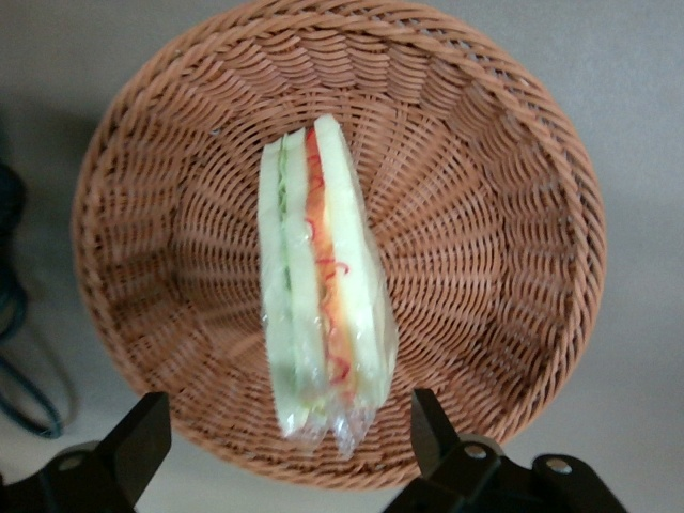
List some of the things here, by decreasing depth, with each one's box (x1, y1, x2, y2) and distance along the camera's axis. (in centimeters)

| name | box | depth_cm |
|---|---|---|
| brown wicker basket | [73, 0, 606, 488] | 25.0 |
| wrapped sandwich | [258, 115, 398, 456] | 17.2 |

